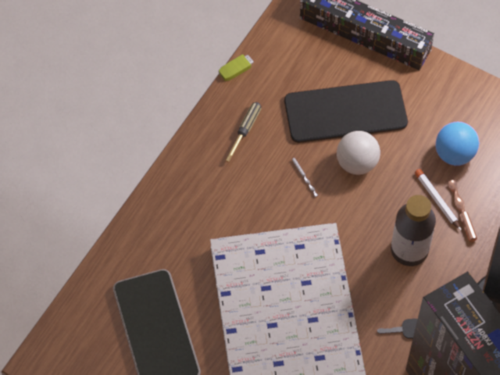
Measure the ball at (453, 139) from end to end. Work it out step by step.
Actual size ≈ 5.6 cm
Edges: (441, 128), (472, 158)
Size in pixels = √((472 - 441)² + (158 - 128)²) = 43 px
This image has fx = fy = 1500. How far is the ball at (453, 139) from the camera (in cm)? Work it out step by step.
Depth = focal length · actual size / size in pixels = 1500 · 5.6 / 43 = 195.3 cm
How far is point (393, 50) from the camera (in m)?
2.046
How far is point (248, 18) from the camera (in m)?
3.064
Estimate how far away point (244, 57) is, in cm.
205.5
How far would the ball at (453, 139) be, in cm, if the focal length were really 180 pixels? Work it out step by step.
Depth = focal length · actual size / size in pixels = 180 · 5.6 / 43 = 23.4 cm
